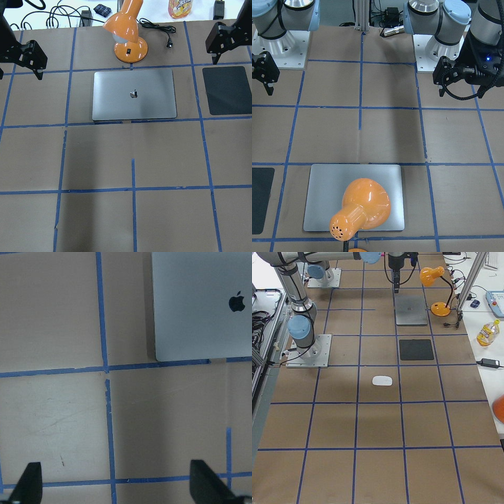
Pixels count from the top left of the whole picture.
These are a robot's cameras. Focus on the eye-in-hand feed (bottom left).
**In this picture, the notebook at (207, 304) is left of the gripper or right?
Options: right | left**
right

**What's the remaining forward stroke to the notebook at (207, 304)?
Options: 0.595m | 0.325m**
0.325m

